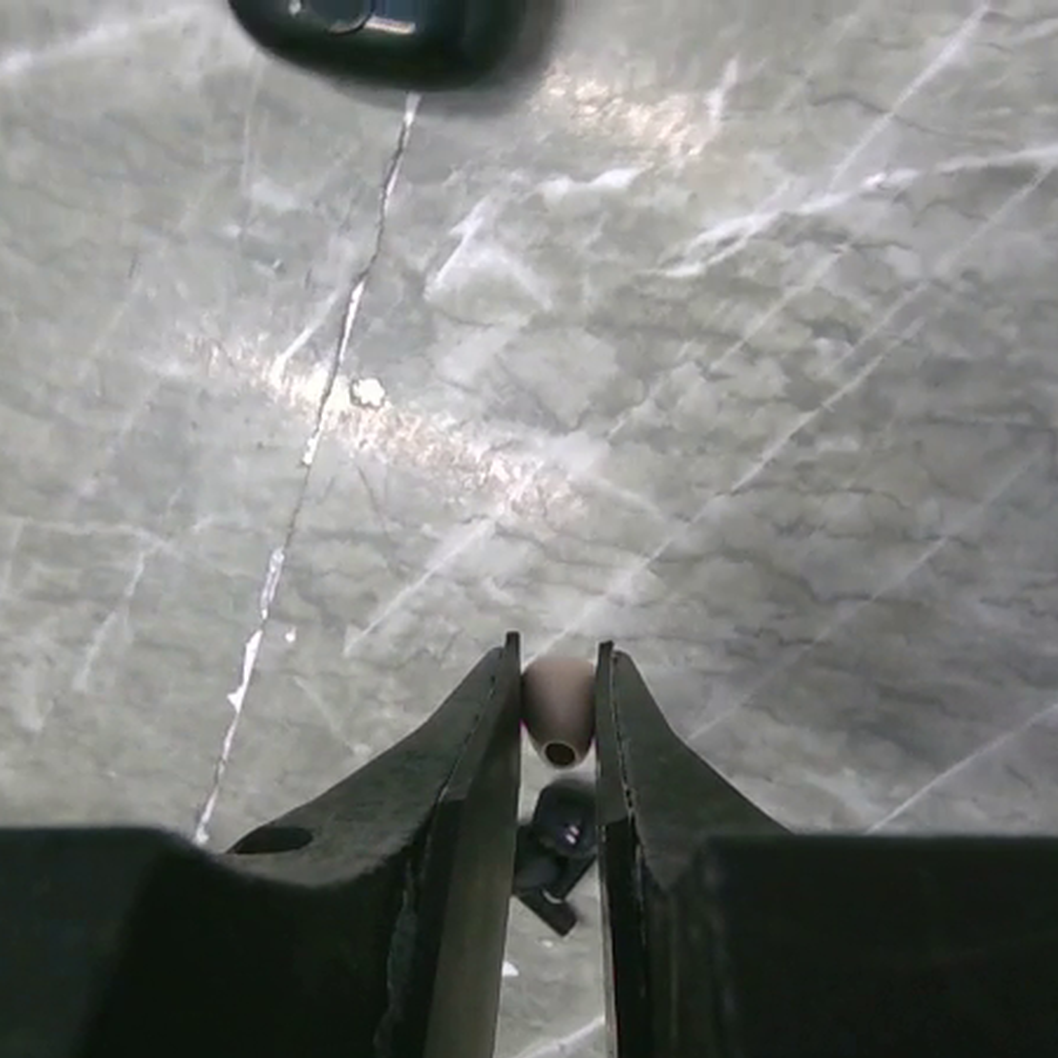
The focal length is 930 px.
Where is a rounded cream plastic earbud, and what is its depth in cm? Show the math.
Pixel: (557, 681)
Opposite edges: (559, 658), (559, 768)
Size in the image = 768 - 658 = 110 px
True size ~ 1.8 cm
Distance = focal length * true size / size in the image = 930 * 1.8 / 110 = 15.2 cm
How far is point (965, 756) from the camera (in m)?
0.184
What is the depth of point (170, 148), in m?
0.185
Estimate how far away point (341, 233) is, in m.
0.182
